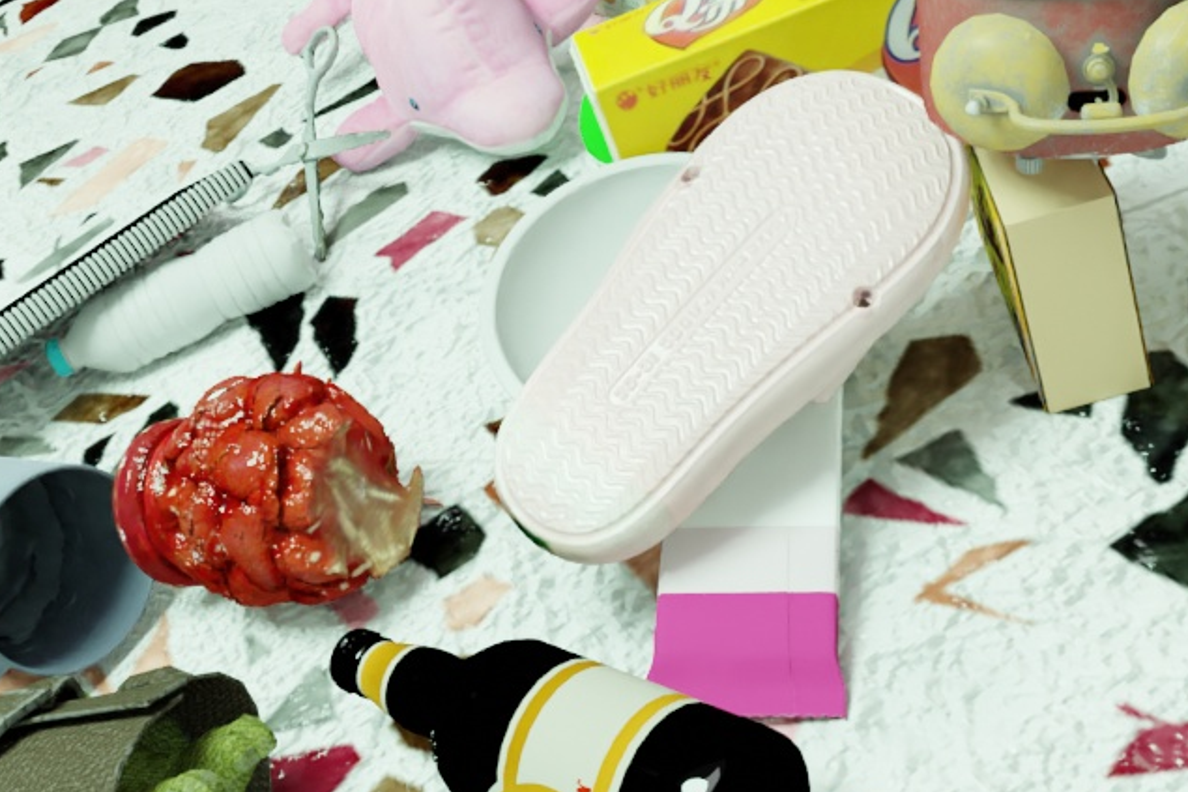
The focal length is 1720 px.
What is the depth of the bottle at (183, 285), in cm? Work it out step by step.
Opposite edges: (51, 365), (312, 238)
True size across the view: about 14.7 cm
Size in pixels = sqrt((312 - 51)^2 + (365 - 238)^2) = 290 px
Depth = focal length * true size / size in pixels = 1720 * 14.7 / 290 = 87.2 cm
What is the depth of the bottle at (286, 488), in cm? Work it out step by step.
Opposite edges: (111, 490), (422, 488)
True size across the view: about 12.4 cm
Size in pixels = sqrt((422 - 111)^2 + (490 - 488)^2) = 311 px
Depth = focal length * true size / size in pixels = 1720 * 12.4 / 311 = 68.6 cm
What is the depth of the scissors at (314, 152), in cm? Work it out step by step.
Opposite edges: (335, 27), (314, 257)
True size across the view: about 12.7 cm
Size in pixels = sqrt((335 - 314)^2 + (257 - 27)^2) = 231 px
Depth = focal length * true size / size in pixels = 1720 * 12.7 / 231 = 94.6 cm
